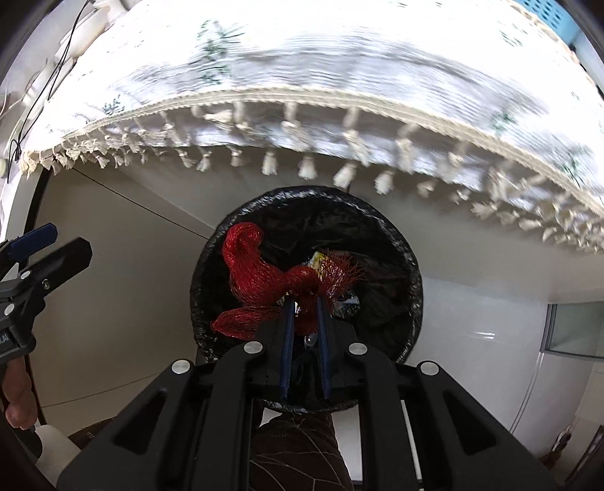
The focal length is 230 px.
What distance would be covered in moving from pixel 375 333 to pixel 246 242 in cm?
27.7

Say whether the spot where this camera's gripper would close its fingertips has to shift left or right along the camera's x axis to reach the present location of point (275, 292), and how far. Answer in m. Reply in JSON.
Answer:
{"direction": "left", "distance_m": 0.018}

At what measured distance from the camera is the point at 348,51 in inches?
2.69

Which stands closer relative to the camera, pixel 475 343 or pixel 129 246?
pixel 129 246

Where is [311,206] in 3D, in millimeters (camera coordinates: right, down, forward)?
(5, -48, 282)

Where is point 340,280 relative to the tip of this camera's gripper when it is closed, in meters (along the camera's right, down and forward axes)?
(0.018, -0.017, 0.003)

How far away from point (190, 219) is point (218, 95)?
1.997 feet

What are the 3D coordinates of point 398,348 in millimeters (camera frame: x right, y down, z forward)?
(111, 125, 251)

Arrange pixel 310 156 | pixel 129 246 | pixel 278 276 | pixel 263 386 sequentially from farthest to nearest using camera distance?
1. pixel 129 246
2. pixel 310 156
3. pixel 278 276
4. pixel 263 386

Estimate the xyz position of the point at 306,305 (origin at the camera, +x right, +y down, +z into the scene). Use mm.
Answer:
(0, 32, 125)

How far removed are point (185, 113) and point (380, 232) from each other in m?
0.229

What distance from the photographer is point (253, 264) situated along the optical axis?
0.412 feet

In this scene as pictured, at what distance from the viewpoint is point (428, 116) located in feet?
0.279

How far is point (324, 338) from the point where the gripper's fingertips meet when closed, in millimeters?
45

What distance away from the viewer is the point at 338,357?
0.243ft

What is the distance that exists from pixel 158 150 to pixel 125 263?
0.376 m

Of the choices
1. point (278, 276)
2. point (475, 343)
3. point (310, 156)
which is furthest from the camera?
point (475, 343)

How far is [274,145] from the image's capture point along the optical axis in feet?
0.487

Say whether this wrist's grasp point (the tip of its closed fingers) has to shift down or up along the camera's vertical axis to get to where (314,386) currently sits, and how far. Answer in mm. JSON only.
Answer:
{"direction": "down", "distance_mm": 155}

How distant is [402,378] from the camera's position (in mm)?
67

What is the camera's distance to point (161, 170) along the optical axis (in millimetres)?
313

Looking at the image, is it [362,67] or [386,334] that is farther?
[386,334]

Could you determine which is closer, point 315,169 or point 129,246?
point 315,169

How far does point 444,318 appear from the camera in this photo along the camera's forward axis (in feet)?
2.672

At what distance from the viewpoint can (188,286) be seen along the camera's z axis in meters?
0.692

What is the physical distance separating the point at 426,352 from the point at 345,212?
0.833 m

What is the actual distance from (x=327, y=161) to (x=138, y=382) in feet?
2.451
